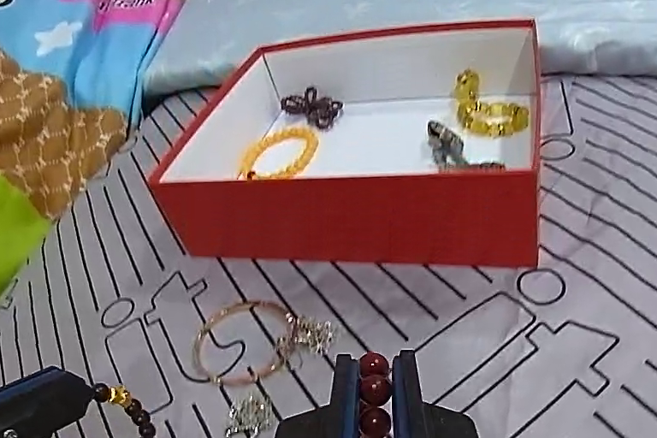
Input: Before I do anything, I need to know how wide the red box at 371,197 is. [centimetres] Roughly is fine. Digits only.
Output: 25
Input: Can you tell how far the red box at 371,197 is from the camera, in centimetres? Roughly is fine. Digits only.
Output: 27
